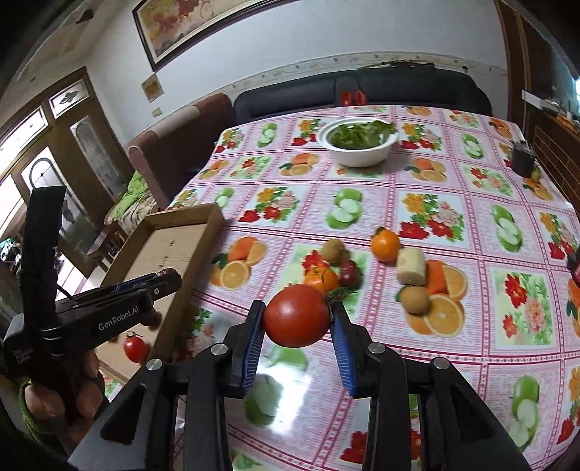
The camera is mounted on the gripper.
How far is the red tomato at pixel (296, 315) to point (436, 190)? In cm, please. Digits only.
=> 30.2
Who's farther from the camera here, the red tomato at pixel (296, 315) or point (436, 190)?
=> point (436, 190)
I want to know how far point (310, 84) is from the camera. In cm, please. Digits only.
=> 119.6
